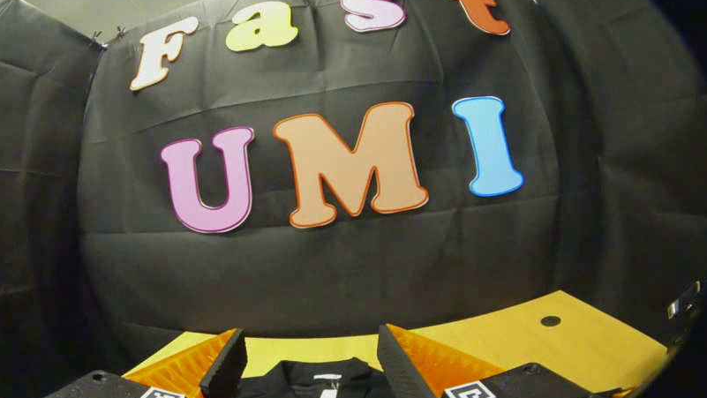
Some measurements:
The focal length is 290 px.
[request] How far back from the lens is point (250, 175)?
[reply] ~65.8 centimetres.
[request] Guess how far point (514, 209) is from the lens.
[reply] ~65.1 centimetres.
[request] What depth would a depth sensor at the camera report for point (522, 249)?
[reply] ~65.2 centimetres.
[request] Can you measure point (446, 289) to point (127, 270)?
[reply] ~93.0 centimetres.
